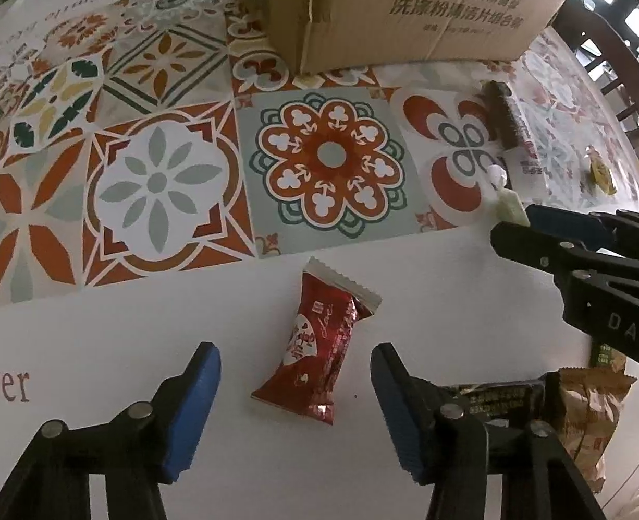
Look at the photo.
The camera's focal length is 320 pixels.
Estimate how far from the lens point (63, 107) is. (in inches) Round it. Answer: Estimated at 6 in.
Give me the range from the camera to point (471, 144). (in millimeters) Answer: Its depth is about 177 mm.
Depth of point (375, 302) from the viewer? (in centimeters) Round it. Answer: It's roughly 13 cm from the lens.
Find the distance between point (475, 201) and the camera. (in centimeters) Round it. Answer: Its depth is about 17 cm.
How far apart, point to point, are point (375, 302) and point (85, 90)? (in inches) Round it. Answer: I'd say 9 in.
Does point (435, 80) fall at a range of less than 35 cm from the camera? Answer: yes
